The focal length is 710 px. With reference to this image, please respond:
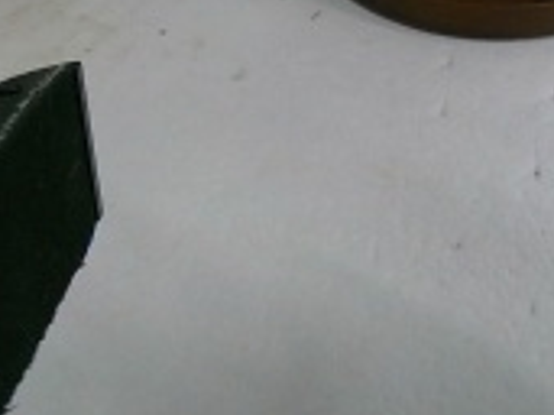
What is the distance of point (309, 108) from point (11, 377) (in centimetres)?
10.9

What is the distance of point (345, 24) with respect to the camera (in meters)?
0.195

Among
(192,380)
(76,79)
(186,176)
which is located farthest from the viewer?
(186,176)

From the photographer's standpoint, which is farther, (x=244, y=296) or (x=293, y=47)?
(x=293, y=47)

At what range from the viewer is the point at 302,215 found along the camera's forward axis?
0.505 feet

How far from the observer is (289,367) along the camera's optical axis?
0.435ft

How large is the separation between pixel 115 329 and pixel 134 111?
0.062 meters

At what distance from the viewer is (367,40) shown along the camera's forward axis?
0.622ft

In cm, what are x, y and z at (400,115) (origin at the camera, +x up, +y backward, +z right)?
(2.3, -17.0, 3.0)

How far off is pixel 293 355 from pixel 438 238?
3.9 centimetres

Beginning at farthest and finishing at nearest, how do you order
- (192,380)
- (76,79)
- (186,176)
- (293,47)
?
(293,47)
(186,176)
(192,380)
(76,79)

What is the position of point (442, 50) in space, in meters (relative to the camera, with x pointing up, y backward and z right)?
(0.042, -0.184, 0.044)

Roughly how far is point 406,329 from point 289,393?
25mm

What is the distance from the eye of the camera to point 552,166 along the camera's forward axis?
0.509ft

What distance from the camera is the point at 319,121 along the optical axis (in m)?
0.172

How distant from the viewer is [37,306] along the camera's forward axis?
9.0 cm

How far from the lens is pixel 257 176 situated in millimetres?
163

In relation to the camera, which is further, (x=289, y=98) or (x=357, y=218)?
(x=289, y=98)

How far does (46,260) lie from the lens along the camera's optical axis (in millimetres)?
93

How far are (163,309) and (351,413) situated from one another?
0.139 feet

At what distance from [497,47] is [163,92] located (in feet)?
0.294

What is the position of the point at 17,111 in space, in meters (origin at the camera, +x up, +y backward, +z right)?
(0.012, -0.086, -0.031)

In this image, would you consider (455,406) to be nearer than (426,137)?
Yes
